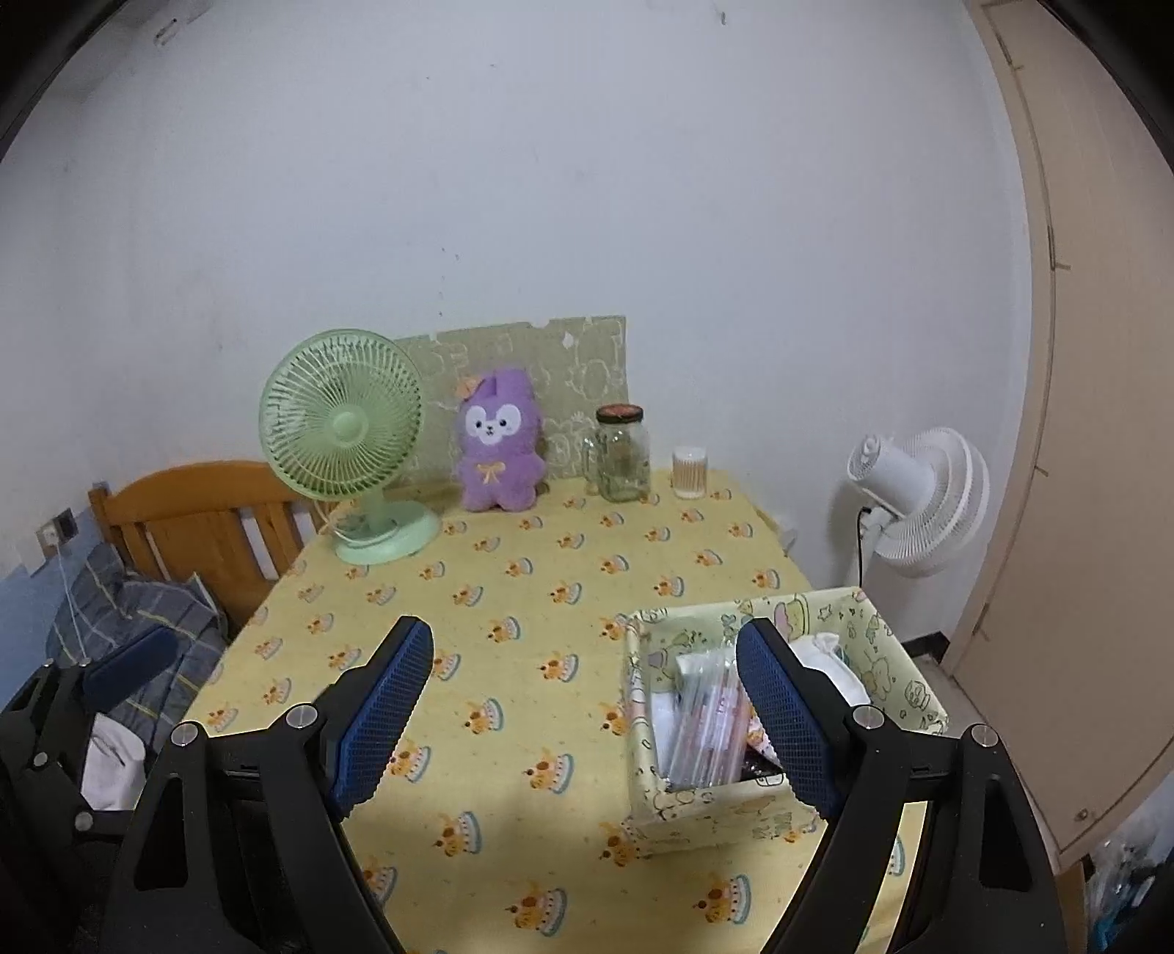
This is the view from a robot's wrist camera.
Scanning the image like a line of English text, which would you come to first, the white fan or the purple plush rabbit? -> the purple plush rabbit
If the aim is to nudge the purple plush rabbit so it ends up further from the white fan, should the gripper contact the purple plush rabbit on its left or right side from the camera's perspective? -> right
